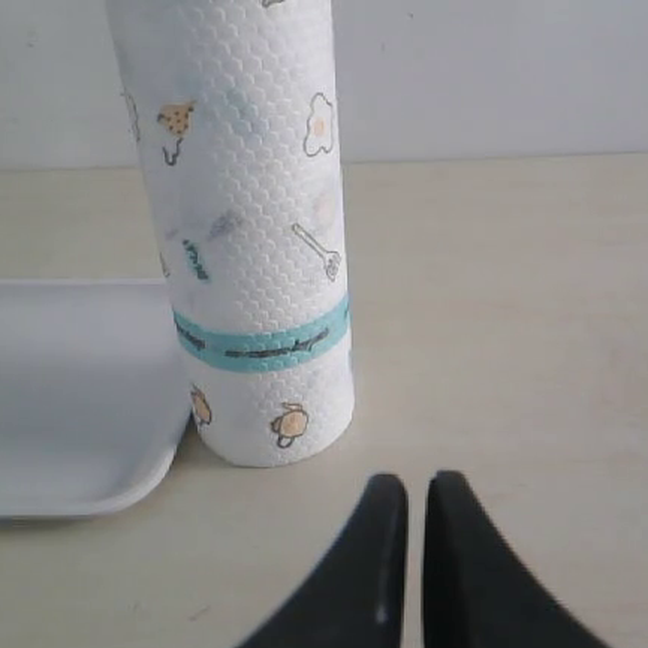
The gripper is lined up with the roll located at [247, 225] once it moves 7 cm left and 1 cm up.
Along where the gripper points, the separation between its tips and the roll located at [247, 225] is 19 cm.
